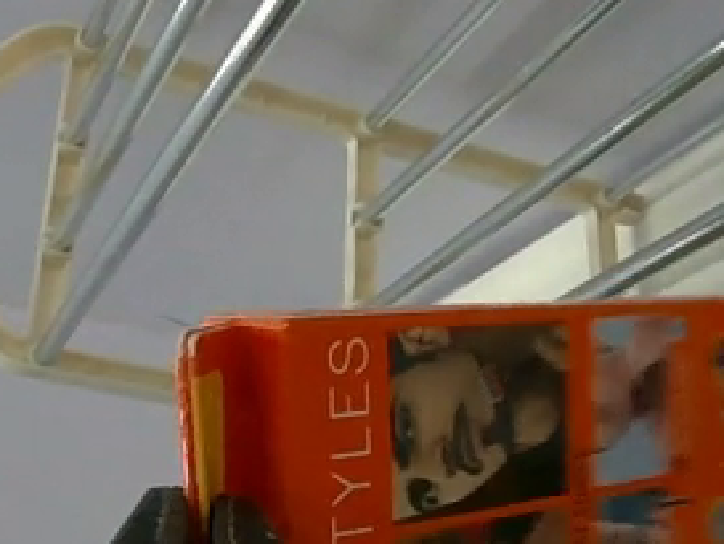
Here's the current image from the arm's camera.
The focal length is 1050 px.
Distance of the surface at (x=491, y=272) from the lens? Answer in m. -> Approximately 0.801 m
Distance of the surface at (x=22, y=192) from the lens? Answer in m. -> Approximately 0.715 m
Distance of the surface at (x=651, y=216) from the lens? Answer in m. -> Approximately 0.656 m
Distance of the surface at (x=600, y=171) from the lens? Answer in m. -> Approximately 0.662 m
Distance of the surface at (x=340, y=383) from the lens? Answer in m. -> Approximately 0.143 m
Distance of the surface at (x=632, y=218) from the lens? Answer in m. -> Approximately 0.660 m
